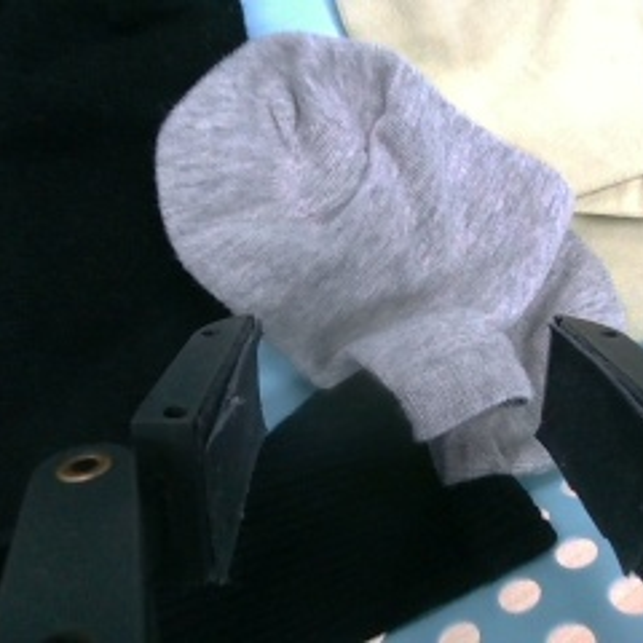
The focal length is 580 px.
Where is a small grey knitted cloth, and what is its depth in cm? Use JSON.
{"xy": [368, 223], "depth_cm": 13.6}
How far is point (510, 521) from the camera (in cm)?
12.5
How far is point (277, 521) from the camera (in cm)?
14.1
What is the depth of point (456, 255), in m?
0.150
